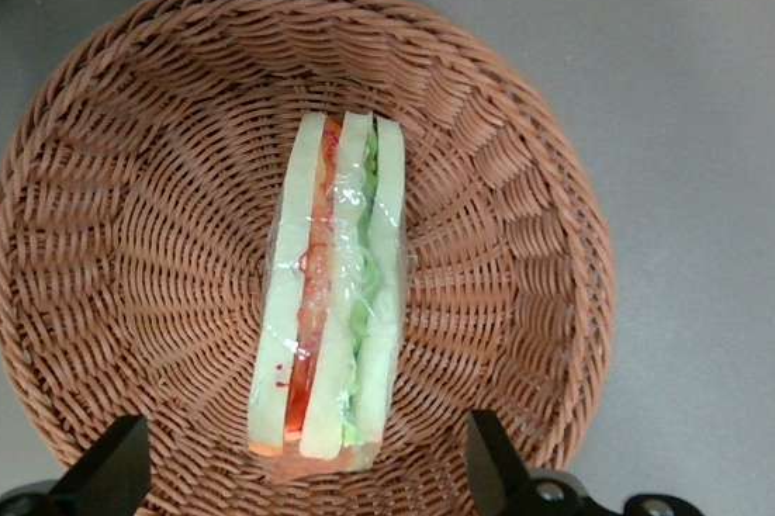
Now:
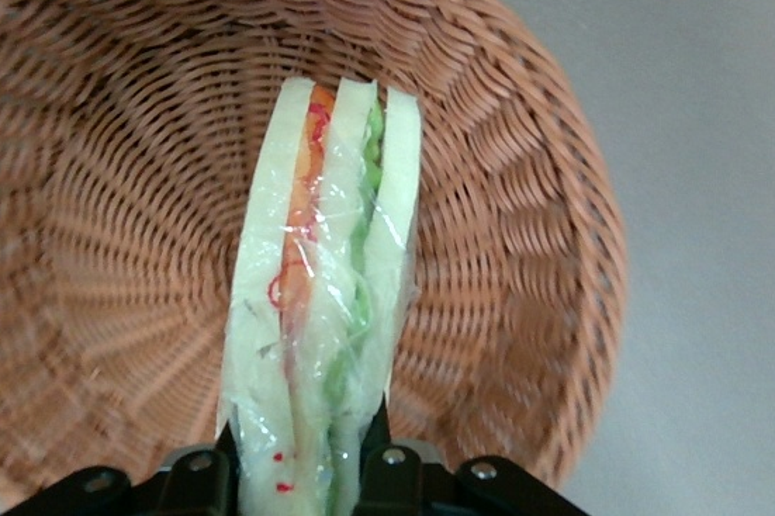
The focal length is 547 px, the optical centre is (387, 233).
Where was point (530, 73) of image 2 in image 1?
[519, 106]
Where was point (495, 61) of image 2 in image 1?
[488, 97]
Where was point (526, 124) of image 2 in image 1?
[519, 147]
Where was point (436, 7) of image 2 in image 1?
[437, 56]
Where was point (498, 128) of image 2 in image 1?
[496, 151]
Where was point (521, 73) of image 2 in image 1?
[510, 106]
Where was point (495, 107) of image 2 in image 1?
[493, 134]
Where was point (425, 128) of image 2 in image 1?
[435, 153]
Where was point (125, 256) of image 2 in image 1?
[184, 278]
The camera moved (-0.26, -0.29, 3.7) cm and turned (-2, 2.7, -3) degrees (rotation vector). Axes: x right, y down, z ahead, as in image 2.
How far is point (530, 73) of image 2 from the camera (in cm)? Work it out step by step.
In image 1: (519, 106)
Lens distortion: small
Corrected for the turn = (519, 106) rotated by (2, -2.7, 3) degrees = (500, 94)
Parallax in x = 500 - 530 = -30 px
Pixels from centre = 500 - 387 = 113 px
Depth = (focal length * move right - pixels from centre * move ahead) / parallax = (547 * (-0.26) - 113 * 3.7) / (-30) = (-142.22 - 418.1) / (-30) = -560.32 / (-30) = 18.7 cm
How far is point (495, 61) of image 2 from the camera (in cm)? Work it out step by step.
In image 1: (488, 97)
Lens distortion: small
Corrected for the turn = (488, 97) rotated by (2, -2.7, 3) degrees = (470, 83)
Parallax in x = 470 - 495 = -25 px
Pixels from centre = 470 - 387 = 83 px
Depth = (focal length * move right - pixels from centre * move ahead) / parallax = (547 * (-0.26) - 83 * 3.7) / (-25) = (-142.22 - 307.1) / (-25) = -449.32 / (-25) = 18.0 cm
